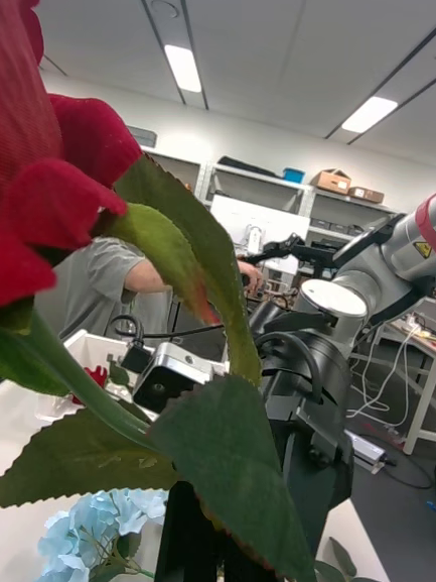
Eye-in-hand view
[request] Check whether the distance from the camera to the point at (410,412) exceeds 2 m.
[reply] Yes.
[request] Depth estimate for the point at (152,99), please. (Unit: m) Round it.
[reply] 5.5
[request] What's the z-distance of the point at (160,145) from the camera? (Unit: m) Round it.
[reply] 5.6
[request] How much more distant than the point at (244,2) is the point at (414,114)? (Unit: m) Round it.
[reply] 1.2
